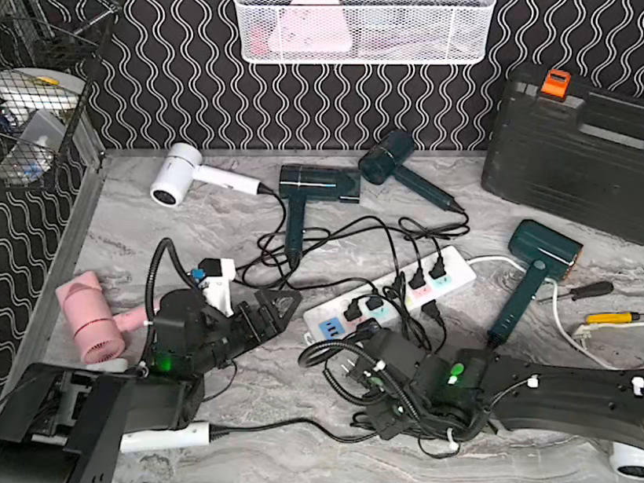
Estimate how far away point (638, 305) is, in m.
1.009
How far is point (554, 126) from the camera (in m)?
0.960
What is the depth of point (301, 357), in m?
0.650
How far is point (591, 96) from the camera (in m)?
0.929
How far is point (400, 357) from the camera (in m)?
0.663
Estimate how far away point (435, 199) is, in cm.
113.3
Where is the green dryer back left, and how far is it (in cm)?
(299, 183), 110.9 cm
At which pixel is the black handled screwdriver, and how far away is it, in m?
(602, 287), 1.021 m
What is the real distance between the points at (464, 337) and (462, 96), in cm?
48.1
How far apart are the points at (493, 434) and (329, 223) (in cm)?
59.4
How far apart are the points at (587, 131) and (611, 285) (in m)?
0.276
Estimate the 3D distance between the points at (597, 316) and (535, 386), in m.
0.495
